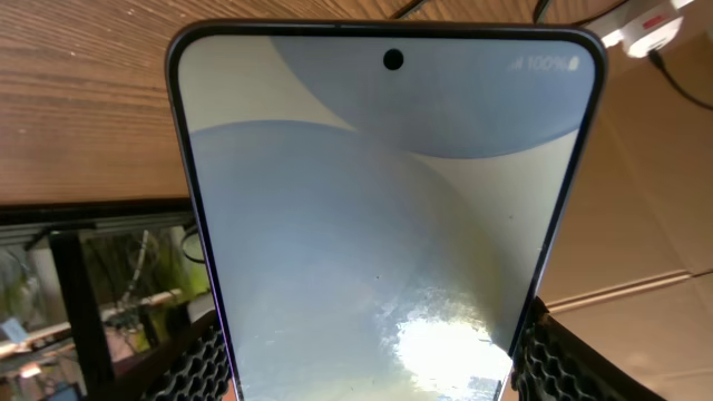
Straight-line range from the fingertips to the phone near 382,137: 0.054 metres.
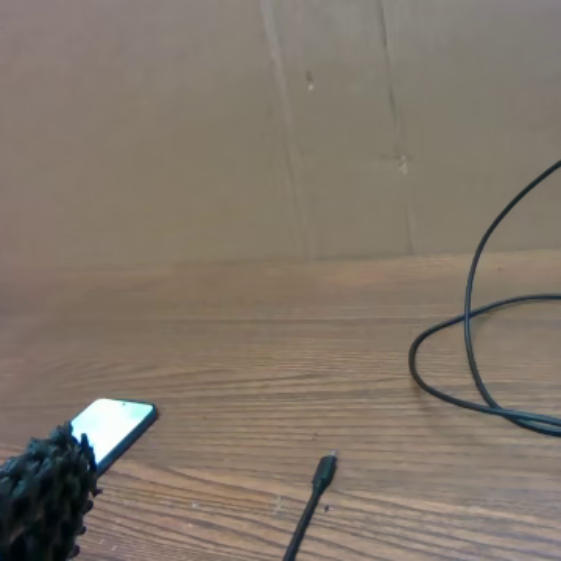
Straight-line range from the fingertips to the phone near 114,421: 0.403 metres.
